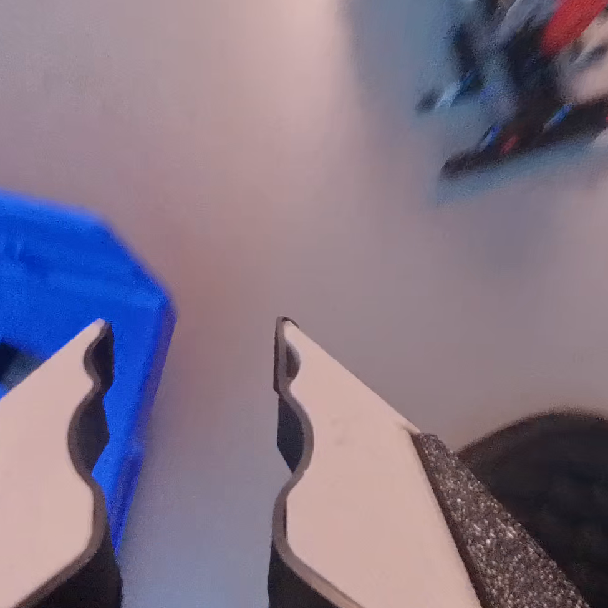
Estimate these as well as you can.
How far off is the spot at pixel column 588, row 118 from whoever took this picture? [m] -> Looks like 0.277 meters.
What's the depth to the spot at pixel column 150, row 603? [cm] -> 20.9 centimeters from the camera.
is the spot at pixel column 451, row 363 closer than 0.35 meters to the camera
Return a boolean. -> true
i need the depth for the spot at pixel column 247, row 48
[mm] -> Roughly 297 millimeters from the viewpoint.
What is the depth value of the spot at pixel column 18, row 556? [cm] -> The depth is 6.0 centimeters.
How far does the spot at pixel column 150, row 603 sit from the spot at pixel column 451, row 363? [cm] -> They're about 18.3 centimeters apart.
